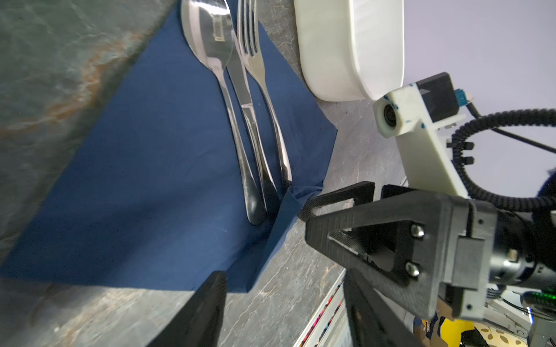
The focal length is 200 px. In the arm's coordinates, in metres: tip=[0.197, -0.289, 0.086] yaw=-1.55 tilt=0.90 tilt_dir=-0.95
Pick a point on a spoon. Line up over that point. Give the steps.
Spoon: pixel (207, 24)
Spot straight below the gripper: (209, 245)
Offset right in the picture ≈ -0.004 m
Offset up in the picture ≈ 0.143 m
Picture right, in the arm's axes = (cos(yaw), sin(yaw)) = (cos(-1.55), sin(-1.55)) = (0.021, -1.000)
Picture up, in the arm's axes = (-sin(yaw), cos(yaw)) = (1.000, 0.021)
Move = offset right × picture right + offset up × picture up = -0.004 × (0.021, -1.000) + 0.143 × (1.000, 0.021) = (0.143, 0.007) m
Target = tip + move = (0.197, -0.289) + (0.143, 0.007) = (0.340, -0.282) m
Length of the move = √(0.143² + 0.007²) = 0.143 m
Lined up already (within 0.02 m)? 0.143 ≥ 0.02, so no
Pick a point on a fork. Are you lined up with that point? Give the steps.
Fork: pixel (248, 20)
Spot straight below the gripper: (209, 245)
Offset right in the picture ≈ 0.031 m
Offset up in the picture ≈ 0.164 m
Picture right, in the arm's axes = (cos(yaw), sin(yaw)) = (cos(-1.55), sin(-1.55)) = (0.021, -1.000)
Picture up, in the arm's axes = (-sin(yaw), cos(yaw)) = (1.000, 0.021)
Move = offset right × picture right + offset up × picture up = 0.031 × (0.021, -1.000) + 0.164 × (1.000, 0.021) = (0.165, -0.028) m
Target = tip + move = (0.197, -0.289) + (0.165, -0.028) = (0.362, -0.317) m
Length of the move = √(0.165² + (-0.028)²) = 0.167 m
Lined up (within 0.02 m)? 0.167 ≥ 0.02, so no
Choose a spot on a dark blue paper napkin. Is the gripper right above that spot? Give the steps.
Dark blue paper napkin: pixel (140, 221)
Spot straight below the gripper: (209, 245)
Offset right in the picture ≈ -0.042 m
Offset up in the picture ≈ 0.024 m
Picture right, in the arm's axes = (cos(yaw), sin(yaw)) = (cos(-1.55), sin(-1.55)) = (0.021, -1.000)
Picture up, in the arm's axes = (-sin(yaw), cos(yaw)) = (1.000, 0.021)
Move = offset right × picture right + offset up × picture up = -0.042 × (0.021, -1.000) + 0.024 × (1.000, 0.021) = (0.023, 0.043) m
Target = tip + move = (0.197, -0.289) + (0.023, 0.043) = (0.220, -0.246) m
Length of the move = √(0.023² + 0.043²) = 0.049 m
Lined up (within 0.02 m)? 0.049 ≥ 0.02, so no
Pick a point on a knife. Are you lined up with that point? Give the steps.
Knife: pixel (236, 66)
Spot straight below the gripper: (209, 245)
Offset right in the picture ≈ 0.021 m
Offset up in the picture ≈ 0.127 m
Picture right, in the arm's axes = (cos(yaw), sin(yaw)) = (cos(-1.55), sin(-1.55)) = (0.021, -1.000)
Picture up, in the arm's axes = (-sin(yaw), cos(yaw)) = (1.000, 0.021)
Move = offset right × picture right + offset up × picture up = 0.021 × (0.021, -1.000) + 0.127 × (1.000, 0.021) = (0.127, -0.018) m
Target = tip + move = (0.197, -0.289) + (0.127, -0.018) = (0.324, -0.307) m
Length of the move = √(0.127² + (-0.018)²) = 0.128 m
Lined up (within 0.02 m)? 0.128 ≥ 0.02, so no
